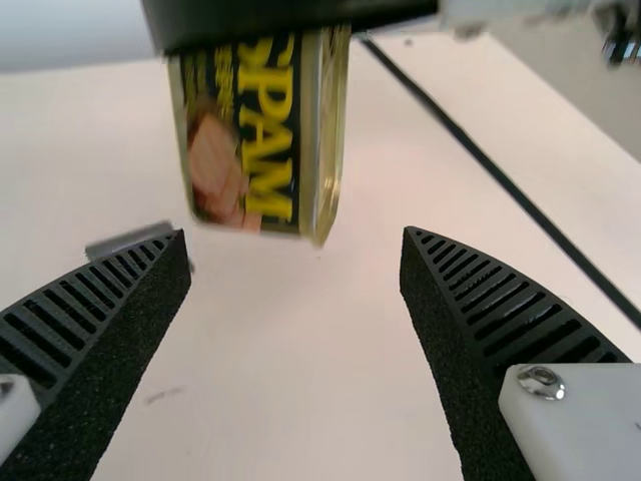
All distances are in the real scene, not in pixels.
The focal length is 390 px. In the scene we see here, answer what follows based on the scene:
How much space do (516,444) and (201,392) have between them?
0.22 meters

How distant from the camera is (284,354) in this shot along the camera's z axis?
0.27 m

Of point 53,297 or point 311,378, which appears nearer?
point 53,297

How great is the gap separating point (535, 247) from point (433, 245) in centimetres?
34.4

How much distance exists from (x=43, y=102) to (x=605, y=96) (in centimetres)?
82.3

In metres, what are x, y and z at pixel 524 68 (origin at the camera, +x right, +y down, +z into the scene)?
(0.335, -0.272, 0.637)

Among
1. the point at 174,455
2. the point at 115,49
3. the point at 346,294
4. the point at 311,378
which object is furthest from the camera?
the point at 115,49

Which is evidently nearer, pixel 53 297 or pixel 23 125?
pixel 53 297

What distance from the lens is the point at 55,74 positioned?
1.159ft

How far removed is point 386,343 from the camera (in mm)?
295

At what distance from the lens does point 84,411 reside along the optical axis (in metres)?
0.08

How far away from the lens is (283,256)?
1.023 feet

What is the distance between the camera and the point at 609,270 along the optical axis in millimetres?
417

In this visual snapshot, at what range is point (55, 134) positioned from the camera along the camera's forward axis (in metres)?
0.32

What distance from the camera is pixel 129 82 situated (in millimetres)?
372

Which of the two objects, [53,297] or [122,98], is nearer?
[53,297]

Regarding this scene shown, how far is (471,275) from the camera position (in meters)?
0.10

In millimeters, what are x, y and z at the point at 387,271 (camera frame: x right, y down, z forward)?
(56, 31, 332)

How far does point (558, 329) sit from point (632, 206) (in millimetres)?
549

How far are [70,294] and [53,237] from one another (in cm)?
21.4

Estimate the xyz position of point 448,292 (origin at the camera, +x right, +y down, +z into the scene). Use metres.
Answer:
(0.032, 0.014, 0.097)

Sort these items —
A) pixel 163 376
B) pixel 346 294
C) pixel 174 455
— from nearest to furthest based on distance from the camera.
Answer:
pixel 174 455, pixel 163 376, pixel 346 294

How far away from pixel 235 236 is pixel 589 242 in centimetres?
39.0
